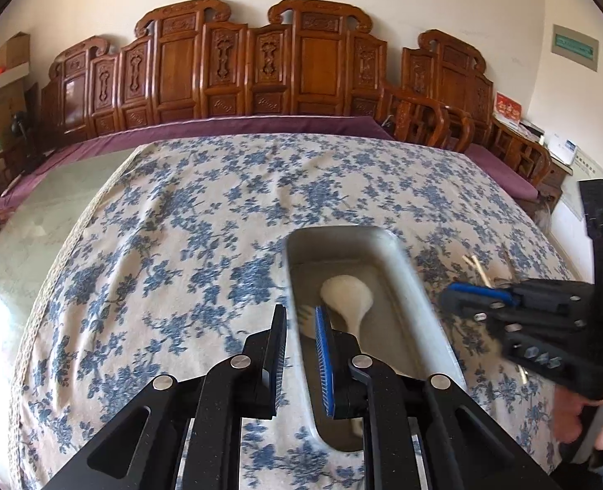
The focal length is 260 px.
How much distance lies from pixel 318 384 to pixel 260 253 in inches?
6.66

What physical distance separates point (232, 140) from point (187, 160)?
0.135m

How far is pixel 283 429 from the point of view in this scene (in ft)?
0.550

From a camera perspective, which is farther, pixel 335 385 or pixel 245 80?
pixel 245 80

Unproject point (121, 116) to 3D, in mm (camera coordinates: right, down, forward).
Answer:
(-964, -695, 992)

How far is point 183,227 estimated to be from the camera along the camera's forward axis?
330 millimetres

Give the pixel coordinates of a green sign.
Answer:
[574,46]

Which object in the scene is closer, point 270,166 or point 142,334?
point 142,334

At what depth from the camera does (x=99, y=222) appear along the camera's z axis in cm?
32.8

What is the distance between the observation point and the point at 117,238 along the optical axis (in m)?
0.305

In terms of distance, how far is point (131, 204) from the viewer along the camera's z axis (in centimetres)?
36.6

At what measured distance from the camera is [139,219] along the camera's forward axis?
1.101 ft

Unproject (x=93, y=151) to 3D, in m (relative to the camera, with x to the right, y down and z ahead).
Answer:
(-0.971, -0.443, 0.839)

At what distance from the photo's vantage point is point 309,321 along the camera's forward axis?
244mm

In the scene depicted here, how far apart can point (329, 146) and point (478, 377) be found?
21.07 inches

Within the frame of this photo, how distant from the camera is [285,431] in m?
0.166

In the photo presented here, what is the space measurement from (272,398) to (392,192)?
0.436m

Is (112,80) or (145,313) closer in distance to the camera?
(145,313)
